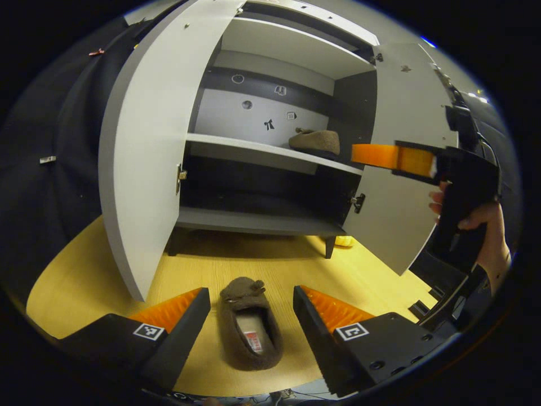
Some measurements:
the surface at column 350, row 231 to the surface at column 310, row 110 dist ... 21.5 cm
range to the surface at column 175, row 190 ... 12.1 cm
distance camera to the surface at column 350, row 231 ... 19.0 cm
sensor-to-surface at column 242, row 107 distance ... 22.4 cm
depth order the surface at column 310, row 110 vs the surface at column 354, row 96 - farther ... the surface at column 310, row 110
the surface at column 298, row 141 depth from viewpoint ... 21.2 cm
